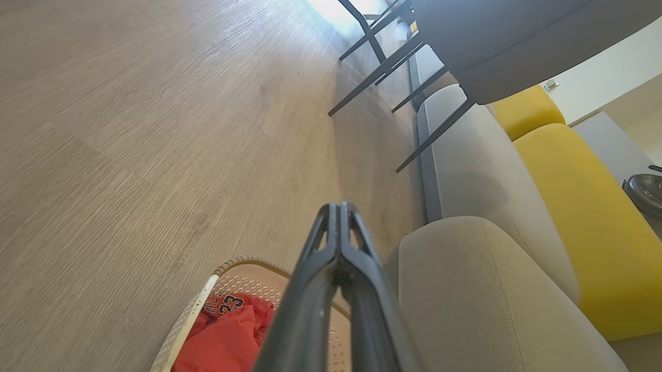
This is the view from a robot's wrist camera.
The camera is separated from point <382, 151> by 126.7 cm.
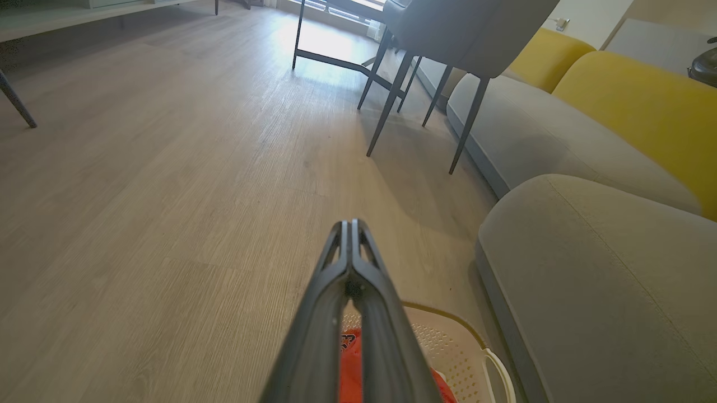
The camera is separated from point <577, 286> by 45.7 cm.
